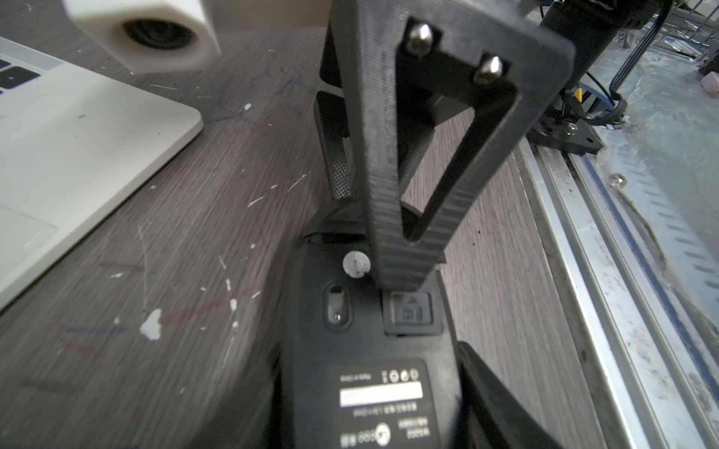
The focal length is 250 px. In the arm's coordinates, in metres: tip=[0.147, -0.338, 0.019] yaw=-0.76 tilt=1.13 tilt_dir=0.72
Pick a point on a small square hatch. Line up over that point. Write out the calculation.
Small square hatch: at (412, 312)
Spot straight below the gripper: (366, 357)
Gap right in the picture ≈ 0.010 m
Gap up in the picture ≈ 0.008 m
Picture right, in the arm's axes = (cos(yaw), sin(yaw)) = (cos(-0.76), sin(-0.76)) = (0.725, -0.689)
Picture up, in the arm's axes = (-sin(yaw), cos(yaw)) = (0.689, 0.725)
Move = gap right · picture right + gap up · picture up = 0.010 · (0.725, -0.689) + 0.008 · (0.689, 0.725) = (0.013, -0.001) m
Goal = tip + move = (0.147, -0.338) + (0.013, -0.001) = (0.160, -0.339) m
Length of the move = √(0.013² + (-0.001)²) = 0.013 m
Already lined up (within 0.02 m)? 0.013 < 0.02, so yes
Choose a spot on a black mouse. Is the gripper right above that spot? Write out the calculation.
Black mouse: at (365, 350)
Spot straight below the gripper: (366, 357)
Gap right in the picture ≈ -0.004 m
Gap up in the picture ≈ -0.003 m
Picture right, in the arm's axes = (cos(yaw), sin(yaw)) = (cos(-0.76), sin(-0.76)) = (0.725, -0.689)
Picture up, in the arm's axes = (-sin(yaw), cos(yaw)) = (0.689, 0.725)
Move = gap right · picture right + gap up · picture up = -0.004 · (0.725, -0.689) + (-0.003) · (0.689, 0.725) = (-0.005, 0.001) m
Goal = tip + move = (0.147, -0.338) + (-0.005, 0.001) = (0.142, -0.337) m
Length of the move = √((-0.005)² + 0.001²) = 0.005 m
Lined up (within 0.02 m)? 0.005 < 0.02, so yes
